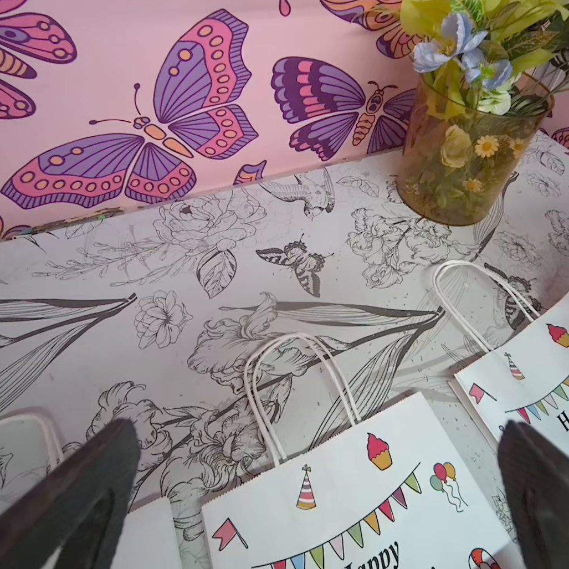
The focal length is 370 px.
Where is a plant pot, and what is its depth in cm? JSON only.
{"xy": [466, 146], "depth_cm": 44.6}
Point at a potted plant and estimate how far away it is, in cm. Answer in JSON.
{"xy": [496, 28], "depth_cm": 37.9}
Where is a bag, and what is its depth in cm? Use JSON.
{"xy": [378, 502], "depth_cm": 29.1}
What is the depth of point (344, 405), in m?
0.34
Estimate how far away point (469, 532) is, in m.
0.28
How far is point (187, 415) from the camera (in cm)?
32.4
